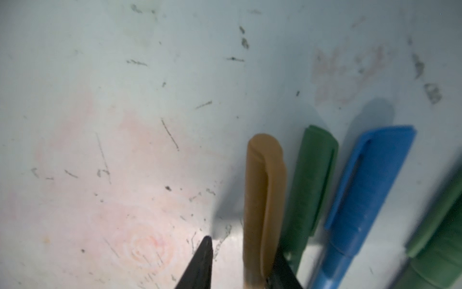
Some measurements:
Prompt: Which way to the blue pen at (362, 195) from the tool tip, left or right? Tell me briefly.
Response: From what I can see, right.

